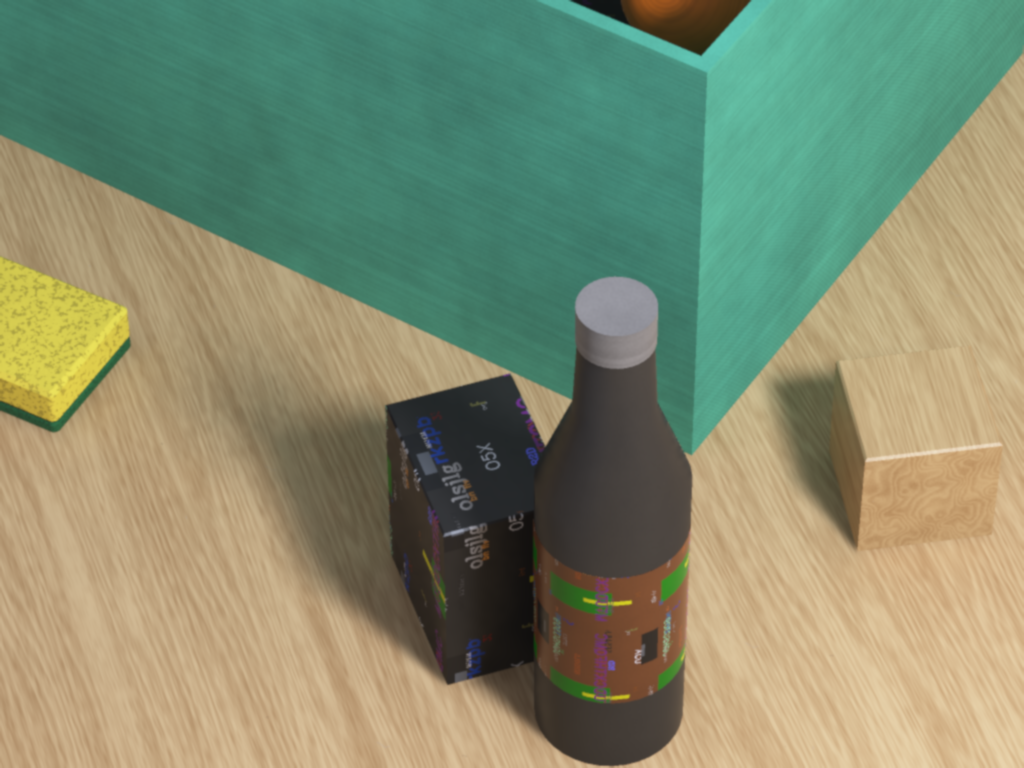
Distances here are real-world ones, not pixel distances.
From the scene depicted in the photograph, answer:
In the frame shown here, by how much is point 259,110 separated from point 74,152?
13.3 centimetres

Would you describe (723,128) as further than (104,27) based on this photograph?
No

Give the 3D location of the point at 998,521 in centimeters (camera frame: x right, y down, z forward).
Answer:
(20.4, 5.8, 171.7)

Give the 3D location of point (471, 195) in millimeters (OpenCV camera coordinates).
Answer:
(-17, -79, 1714)

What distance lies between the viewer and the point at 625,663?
5.195 feet

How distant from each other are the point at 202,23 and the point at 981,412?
14.50 inches

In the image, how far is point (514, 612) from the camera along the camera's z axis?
1.639 meters

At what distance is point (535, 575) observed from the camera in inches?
62.25

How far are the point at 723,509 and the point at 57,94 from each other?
1.188 ft

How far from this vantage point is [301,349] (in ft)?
5.863

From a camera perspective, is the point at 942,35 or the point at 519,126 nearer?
the point at 519,126

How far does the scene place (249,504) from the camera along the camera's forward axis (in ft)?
5.662

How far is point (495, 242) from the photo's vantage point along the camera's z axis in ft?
5.661

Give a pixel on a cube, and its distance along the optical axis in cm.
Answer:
[914,448], 166.8 cm

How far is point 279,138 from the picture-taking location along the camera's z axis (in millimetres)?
1764

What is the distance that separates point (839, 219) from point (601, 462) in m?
0.309

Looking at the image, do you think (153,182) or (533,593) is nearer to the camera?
(533,593)

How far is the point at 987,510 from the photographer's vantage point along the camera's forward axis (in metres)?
1.699
